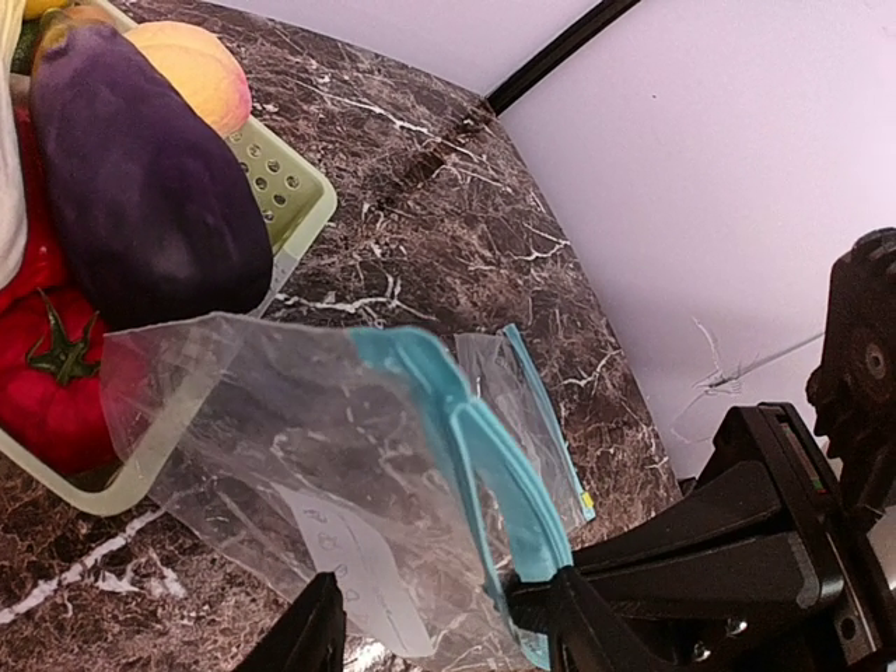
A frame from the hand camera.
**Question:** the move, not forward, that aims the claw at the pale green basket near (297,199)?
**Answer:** left 8.3 centimeters, up 5.4 centimeters

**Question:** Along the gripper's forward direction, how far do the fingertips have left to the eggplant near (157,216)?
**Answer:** 6.6 centimeters

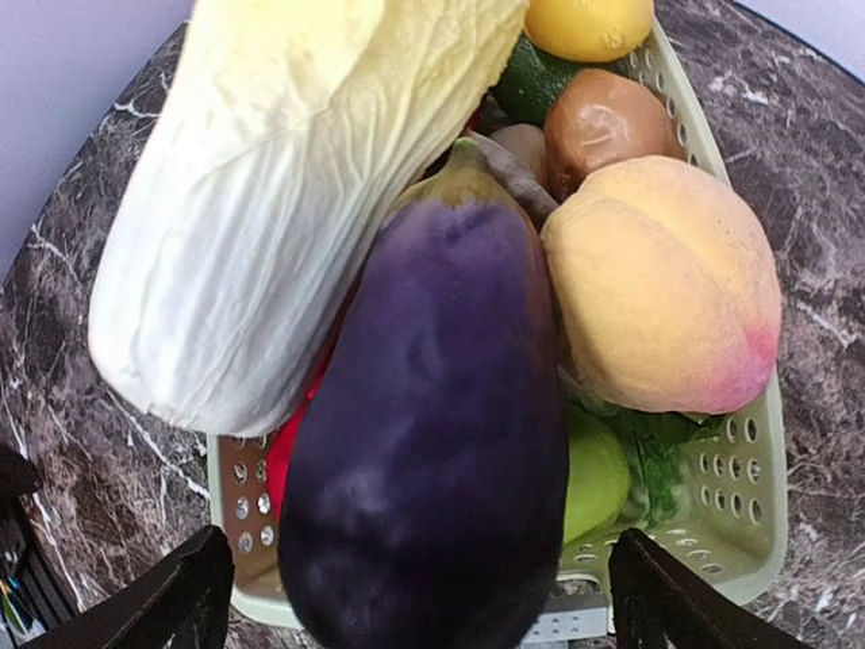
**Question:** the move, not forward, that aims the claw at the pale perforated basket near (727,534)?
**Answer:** right 12.0 centimeters, down 4.7 centimeters

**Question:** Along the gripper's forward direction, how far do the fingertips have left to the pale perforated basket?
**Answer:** 3.0 centimeters

